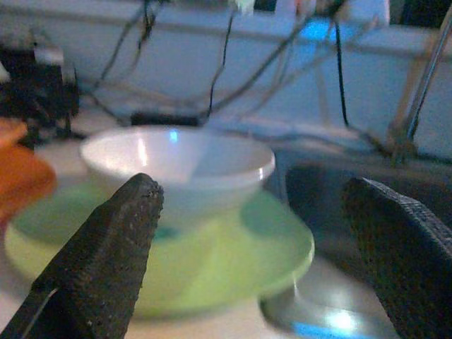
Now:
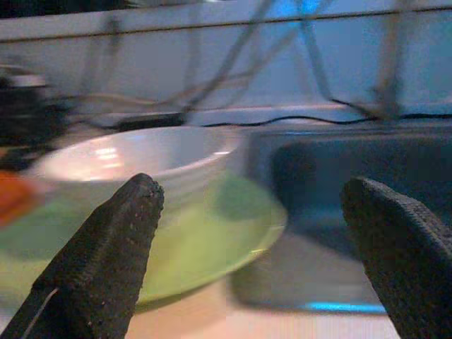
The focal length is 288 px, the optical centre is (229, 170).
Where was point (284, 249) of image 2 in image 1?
[310, 272]
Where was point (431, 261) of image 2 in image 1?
on the gripper
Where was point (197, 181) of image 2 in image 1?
[239, 194]
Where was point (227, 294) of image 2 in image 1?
[259, 310]
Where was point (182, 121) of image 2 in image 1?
[200, 123]
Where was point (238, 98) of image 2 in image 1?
[257, 110]
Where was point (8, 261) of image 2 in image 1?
[38, 244]
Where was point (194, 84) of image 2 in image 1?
[217, 89]
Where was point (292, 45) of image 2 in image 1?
[320, 69]
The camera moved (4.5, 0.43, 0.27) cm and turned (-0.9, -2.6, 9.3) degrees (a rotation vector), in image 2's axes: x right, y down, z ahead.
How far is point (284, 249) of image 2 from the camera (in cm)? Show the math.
Match in image 1: (310, 272)
Lens distortion: small
Corrected for the turn = (310, 272) rotated by (0.9, 2.6, -9.3) degrees = (339, 253)
Parallax in x = 339 - 284 = 55 px
Pixels from centre = 339 - 229 = 110 px
Depth = (focal length · move right - pixels from centre · move ahead) / parallax = (288 · 4.5 - 110 · 0.27) / 55 = (1296 - 29.7) / 55 = 1266.3 / 55 = 23.0 cm
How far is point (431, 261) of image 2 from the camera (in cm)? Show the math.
Match in image 1: it moves with the camera, so can't triangulate
Depth ≈ 6.1 cm
